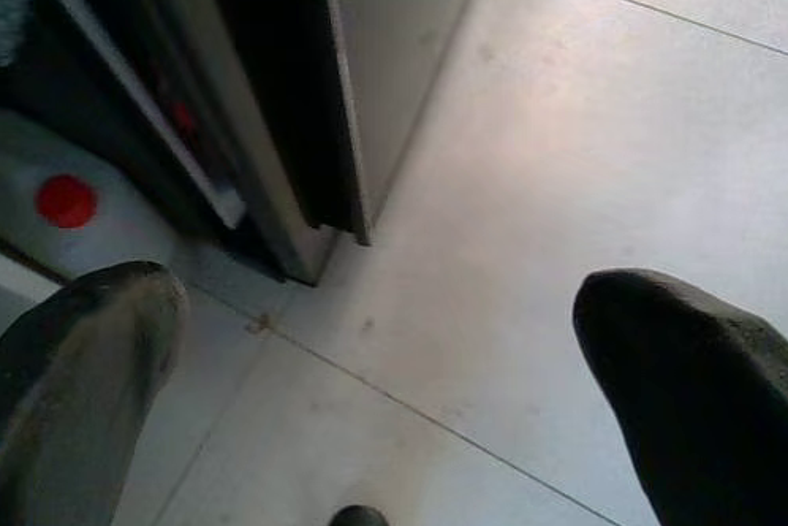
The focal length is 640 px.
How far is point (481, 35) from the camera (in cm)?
76.5
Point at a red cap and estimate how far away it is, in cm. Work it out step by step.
Location: (53, 206)
Edge pixels: (42, 186), (92, 216)
Span in the image = √((92 - 42)² + (216 - 186)²) = 58 px
Actual span ≈ 4.5 cm
Distance from the camera = focal length · actual span / span in the image = 640 · 4.5 / 58 = 49.7 cm
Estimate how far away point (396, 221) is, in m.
0.694
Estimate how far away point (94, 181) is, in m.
0.517
